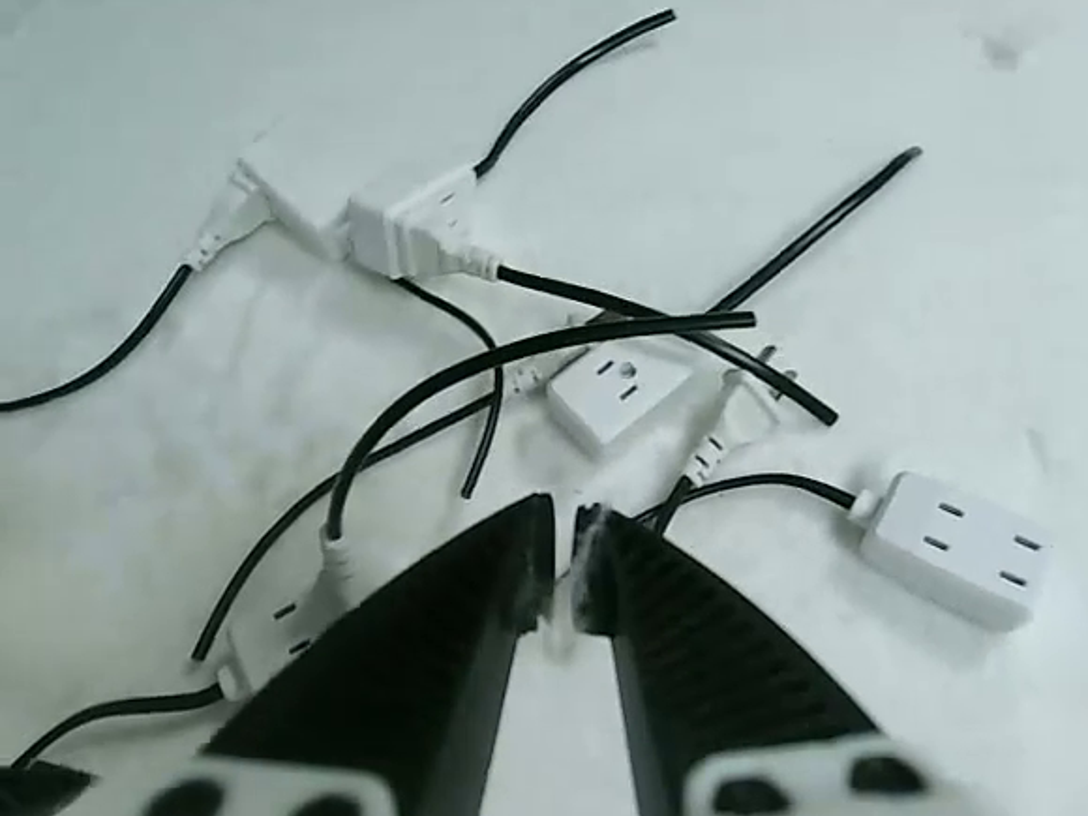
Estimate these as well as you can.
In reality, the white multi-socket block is 0.032 meters wide.
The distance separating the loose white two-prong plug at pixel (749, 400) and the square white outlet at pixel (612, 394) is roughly 0.042 meters.
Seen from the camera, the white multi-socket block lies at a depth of 0.239 meters.
